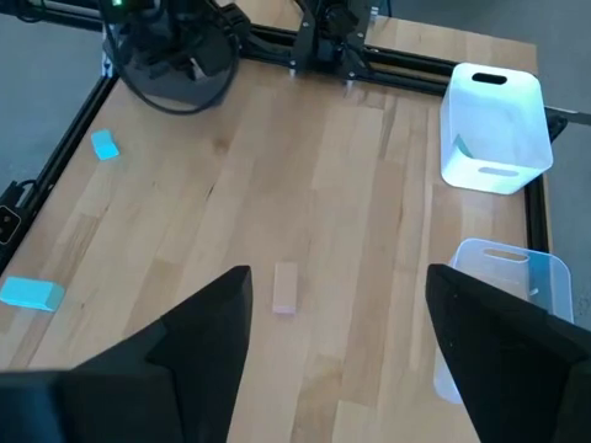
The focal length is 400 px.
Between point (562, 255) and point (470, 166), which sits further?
point (562, 255)

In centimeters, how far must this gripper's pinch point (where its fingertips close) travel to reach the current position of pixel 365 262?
46.6

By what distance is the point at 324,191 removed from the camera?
617mm

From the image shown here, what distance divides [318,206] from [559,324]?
1.764 ft

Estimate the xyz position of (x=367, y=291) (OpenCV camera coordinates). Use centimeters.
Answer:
(9.9, 9.6, 54.7)

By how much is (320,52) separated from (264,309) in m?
0.467

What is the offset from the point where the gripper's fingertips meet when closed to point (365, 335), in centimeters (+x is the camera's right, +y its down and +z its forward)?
(7.9, 13.0, 41.1)

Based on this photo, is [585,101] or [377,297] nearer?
[377,297]

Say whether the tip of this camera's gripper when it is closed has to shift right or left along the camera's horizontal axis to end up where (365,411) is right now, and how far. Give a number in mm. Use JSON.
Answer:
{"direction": "right", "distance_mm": 72}

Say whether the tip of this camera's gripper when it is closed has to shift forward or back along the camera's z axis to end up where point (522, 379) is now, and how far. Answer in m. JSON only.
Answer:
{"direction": "back", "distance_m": 0.042}

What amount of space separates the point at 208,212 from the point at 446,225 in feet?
1.170

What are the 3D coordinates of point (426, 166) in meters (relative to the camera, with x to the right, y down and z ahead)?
(0.213, -0.089, 0.641)

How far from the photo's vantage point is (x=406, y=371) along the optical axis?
19.73 inches

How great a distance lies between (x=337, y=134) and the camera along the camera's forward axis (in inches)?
26.22

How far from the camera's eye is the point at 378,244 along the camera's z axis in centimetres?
57.9

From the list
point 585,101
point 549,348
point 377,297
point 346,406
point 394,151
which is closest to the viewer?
point 549,348

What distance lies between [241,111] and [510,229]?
1.549ft

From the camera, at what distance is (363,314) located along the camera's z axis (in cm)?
53.2

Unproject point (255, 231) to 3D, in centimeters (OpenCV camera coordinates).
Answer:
(-5.8, 1.5, 58.3)

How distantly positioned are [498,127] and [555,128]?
0.095m

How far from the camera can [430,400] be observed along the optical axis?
485 millimetres

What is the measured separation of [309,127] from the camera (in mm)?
672

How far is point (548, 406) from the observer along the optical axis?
0.200ft

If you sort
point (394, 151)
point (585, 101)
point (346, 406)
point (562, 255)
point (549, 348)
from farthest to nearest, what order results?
1. point (585, 101)
2. point (562, 255)
3. point (394, 151)
4. point (346, 406)
5. point (549, 348)

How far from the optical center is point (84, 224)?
58.1cm

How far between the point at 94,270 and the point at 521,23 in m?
2.455

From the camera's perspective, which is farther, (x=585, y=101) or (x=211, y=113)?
(x=585, y=101)
